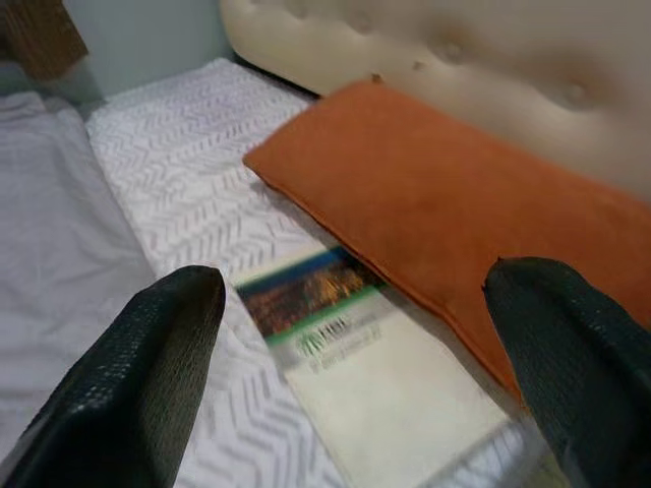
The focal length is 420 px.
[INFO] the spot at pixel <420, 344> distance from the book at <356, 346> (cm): 7
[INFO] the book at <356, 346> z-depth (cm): 42
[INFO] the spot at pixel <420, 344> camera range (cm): 42
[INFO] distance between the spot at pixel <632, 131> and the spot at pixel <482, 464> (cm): 34
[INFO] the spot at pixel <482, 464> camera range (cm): 36
